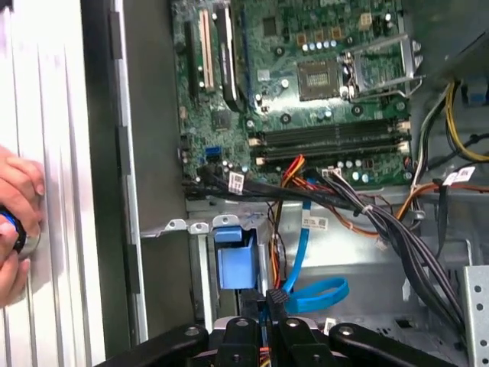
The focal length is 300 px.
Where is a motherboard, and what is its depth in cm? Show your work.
Pixel: (283, 79)
Endpoints: (177, 94), (406, 94)
Size in the image = 406 - 177 = 229 px
Actual size ≈ 24.2 cm
Distance = focal length * actual size / size in the image = 300 * 24.2 / 229 = 31.7 cm
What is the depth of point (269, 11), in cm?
33.3
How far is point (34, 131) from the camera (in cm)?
39.9
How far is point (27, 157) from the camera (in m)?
0.40
